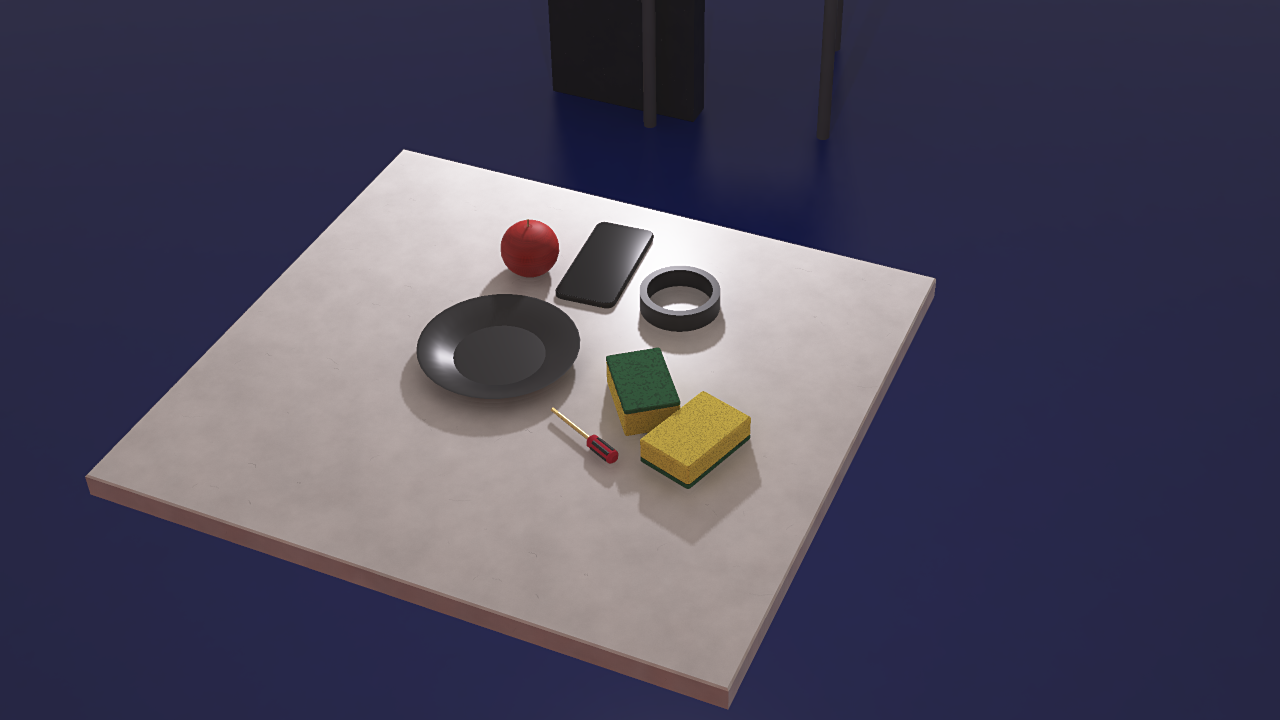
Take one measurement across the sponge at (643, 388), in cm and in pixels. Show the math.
Physical size ≈ 6.8 cm
Edges: (613, 399), (671, 379)
Apparent size = √((671 - 613)² + (399 - 379)²) = 61 px
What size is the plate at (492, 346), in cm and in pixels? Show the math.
Physical size ≈ 18.1 cm
Edges: (417, 346), (579, 346)
Apparent size = 579 - 417 = 162 px
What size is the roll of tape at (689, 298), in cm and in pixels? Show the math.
Physical size ≈ 9.0 cm
Edges: (640, 298), (719, 298)
Apparent size = 719 - 640 = 79 px
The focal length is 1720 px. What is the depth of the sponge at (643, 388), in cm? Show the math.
Distance from the camera = focal length · physical size / apparent size = 1720 · 6.8 / 61 = 191.7 cm
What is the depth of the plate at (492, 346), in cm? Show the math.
Distance from the camera = focal length · physical size / apparent size = 1720 · 18.1 / 162 = 192.2 cm
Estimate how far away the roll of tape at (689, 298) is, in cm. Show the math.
Distance from the camera = focal length · physical size / apparent size = 1720 · 9.0 / 79 = 195.9 cm
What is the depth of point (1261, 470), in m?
2.94
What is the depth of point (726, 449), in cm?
178.6
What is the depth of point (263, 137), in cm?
377.9
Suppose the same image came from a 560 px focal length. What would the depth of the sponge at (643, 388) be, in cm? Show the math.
Distance from the camera = focal length · physical size / apparent size = 560 · 6.8 / 61 = 62.4 cm
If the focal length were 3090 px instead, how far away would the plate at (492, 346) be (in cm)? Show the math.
Distance from the camera = focal length · physical size / apparent size = 3090 · 18.1 / 162 = 345.2 cm
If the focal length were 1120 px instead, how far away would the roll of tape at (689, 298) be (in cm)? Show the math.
Distance from the camera = focal length · physical size / apparent size = 1120 · 9.0 / 79 = 127.6 cm
